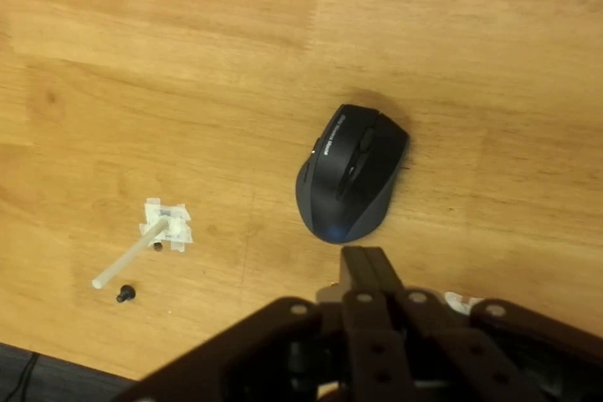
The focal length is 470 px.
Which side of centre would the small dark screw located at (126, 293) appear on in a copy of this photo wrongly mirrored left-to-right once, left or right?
Right.
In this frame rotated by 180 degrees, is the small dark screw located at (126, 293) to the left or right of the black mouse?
Right.
